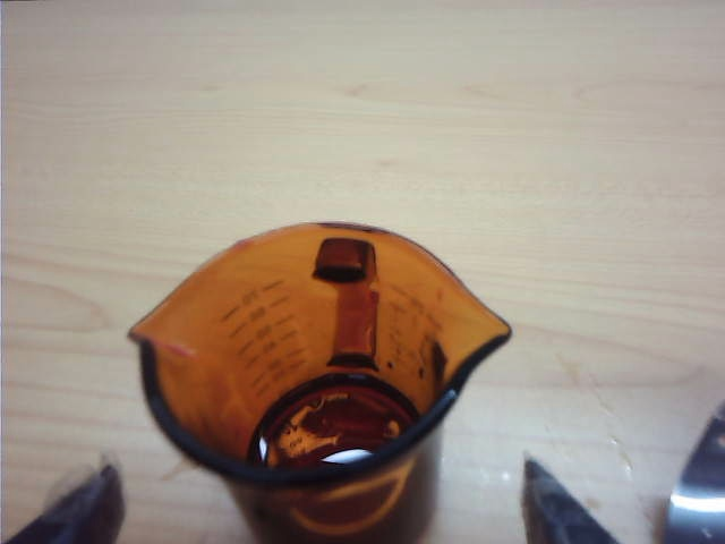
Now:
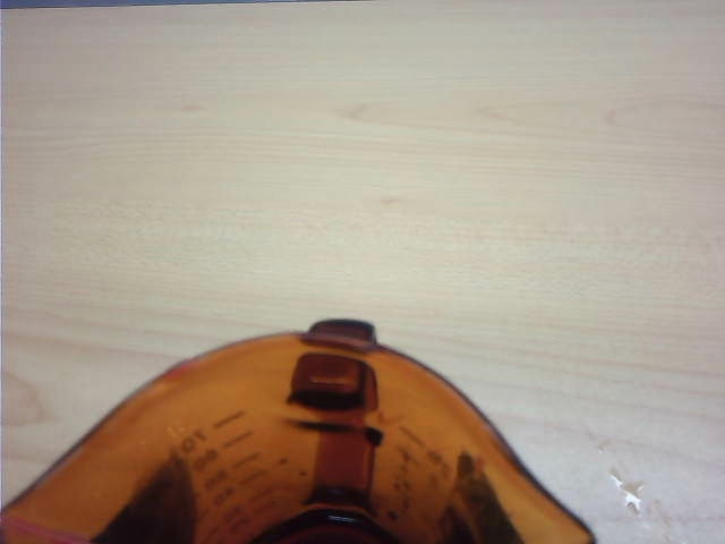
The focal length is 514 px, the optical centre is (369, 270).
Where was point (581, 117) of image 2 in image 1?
[555, 93]
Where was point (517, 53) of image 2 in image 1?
[501, 39]
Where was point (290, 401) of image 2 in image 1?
[315, 275]
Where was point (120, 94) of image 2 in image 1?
[145, 76]
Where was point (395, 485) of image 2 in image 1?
[391, 335]
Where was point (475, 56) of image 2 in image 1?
[464, 41]
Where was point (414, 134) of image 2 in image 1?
[408, 108]
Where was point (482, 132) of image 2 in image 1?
[467, 106]
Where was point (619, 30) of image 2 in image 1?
[595, 18]
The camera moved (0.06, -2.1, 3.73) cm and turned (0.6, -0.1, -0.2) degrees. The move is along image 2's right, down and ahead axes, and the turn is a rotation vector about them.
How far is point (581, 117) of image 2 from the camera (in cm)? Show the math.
Same point in image 1: (555, 93)
Lens distortion: small
Corrected for the turn = (555, 93) rotated by (-0.6, 0.1, 0.2) degrees = (556, 100)
Shift in x = 556 - 581 = -25 px
Pixels from centre = 556 - 369 = 187 px
Depth = (focal length · move right - pixels from centre · move ahead) / shift = (514 · 0.06 - 187 · 3.73) / (-25) = (30.84 - 697.51) / (-25) = -666.67 / (-25) = 26.7 cm
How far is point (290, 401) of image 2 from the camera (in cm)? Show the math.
Same point in image 1: (315, 275)
Lens distortion: small
Corrected for the turn = (315, 275) rotated by (-0.6, 0.1, 0.2) degrees = (316, 280)
Shift in y = 280 - 401 = -121 px
Pixels from centre = 280 - 270 = 10 px
Depth = (focal length · move down - pixels from centre · move ahead) / shift = (514 · (-2.1) - 10 · 3.73) / (-121) = (-1079.4 - 37.3) / (-121) = -1116.7 / (-121) = 9.2 cm
